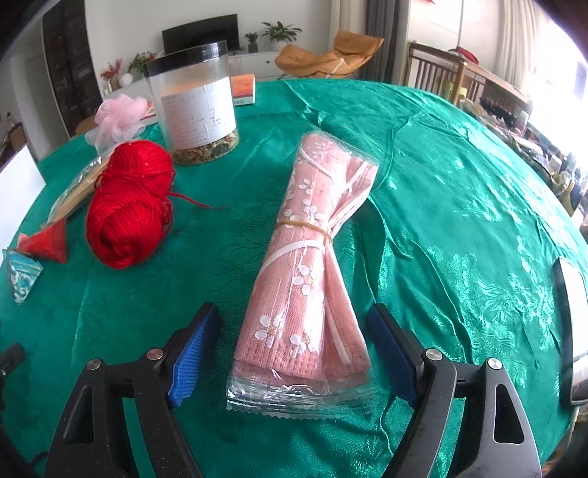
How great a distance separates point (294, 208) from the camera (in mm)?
119

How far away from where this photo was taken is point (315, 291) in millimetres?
95

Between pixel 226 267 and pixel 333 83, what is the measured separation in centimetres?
46.6

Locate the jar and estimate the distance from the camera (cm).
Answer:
[196,104], 16.3 cm

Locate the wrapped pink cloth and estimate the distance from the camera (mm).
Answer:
[306,282], 96 mm

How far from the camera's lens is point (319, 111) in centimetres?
28.9

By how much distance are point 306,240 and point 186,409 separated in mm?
102

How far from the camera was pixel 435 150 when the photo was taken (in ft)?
0.768

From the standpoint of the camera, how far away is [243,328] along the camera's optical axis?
0.087m

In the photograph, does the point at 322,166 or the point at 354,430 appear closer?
the point at 354,430

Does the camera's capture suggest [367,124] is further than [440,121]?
No

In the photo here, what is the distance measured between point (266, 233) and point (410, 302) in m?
0.098

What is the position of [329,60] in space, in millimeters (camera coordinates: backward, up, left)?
(-1316, 1297, -257)

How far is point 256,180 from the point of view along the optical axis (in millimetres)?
187

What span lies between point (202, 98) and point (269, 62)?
2.603m

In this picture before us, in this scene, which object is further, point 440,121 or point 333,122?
point 440,121

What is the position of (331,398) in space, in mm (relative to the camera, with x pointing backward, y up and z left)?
(-79, -66, -16)

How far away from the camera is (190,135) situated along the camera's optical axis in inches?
7.17

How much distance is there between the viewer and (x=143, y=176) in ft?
0.413
